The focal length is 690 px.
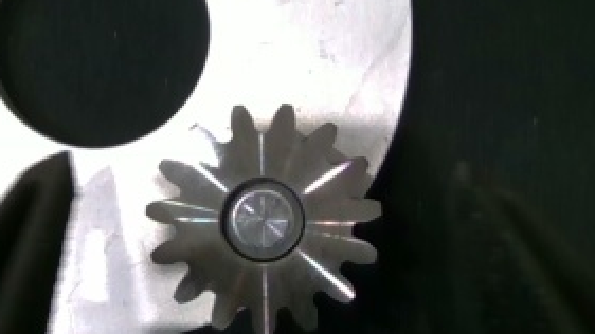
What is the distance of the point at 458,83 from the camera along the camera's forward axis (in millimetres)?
161

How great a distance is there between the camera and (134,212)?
147mm

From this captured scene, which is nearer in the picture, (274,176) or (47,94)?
(274,176)

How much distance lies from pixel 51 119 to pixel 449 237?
9.4cm

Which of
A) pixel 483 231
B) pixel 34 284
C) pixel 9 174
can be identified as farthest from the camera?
pixel 9 174

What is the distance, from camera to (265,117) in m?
0.151

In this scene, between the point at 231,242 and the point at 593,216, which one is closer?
the point at 231,242

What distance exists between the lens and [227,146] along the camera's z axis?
0.416 ft

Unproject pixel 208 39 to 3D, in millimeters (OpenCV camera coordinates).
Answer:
(-20, -29, 155)

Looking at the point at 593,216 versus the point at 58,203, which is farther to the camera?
the point at 593,216

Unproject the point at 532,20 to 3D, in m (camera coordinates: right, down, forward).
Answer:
(0.051, -0.033, 0.163)

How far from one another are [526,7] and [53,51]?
0.350ft

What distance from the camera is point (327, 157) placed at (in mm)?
129

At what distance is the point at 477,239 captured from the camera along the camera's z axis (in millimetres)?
121

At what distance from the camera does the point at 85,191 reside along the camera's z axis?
0.146 m

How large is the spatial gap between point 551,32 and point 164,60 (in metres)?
0.087

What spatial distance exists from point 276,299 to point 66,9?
0.082 m

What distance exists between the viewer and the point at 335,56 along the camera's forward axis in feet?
0.502

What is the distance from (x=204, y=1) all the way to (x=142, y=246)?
0.057 meters

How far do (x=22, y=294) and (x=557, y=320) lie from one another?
0.069 metres

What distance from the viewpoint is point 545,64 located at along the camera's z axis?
6.42 inches

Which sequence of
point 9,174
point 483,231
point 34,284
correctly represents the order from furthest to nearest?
point 9,174 → point 483,231 → point 34,284

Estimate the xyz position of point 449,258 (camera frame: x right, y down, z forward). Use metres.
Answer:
(0.034, 0.021, 0.160)
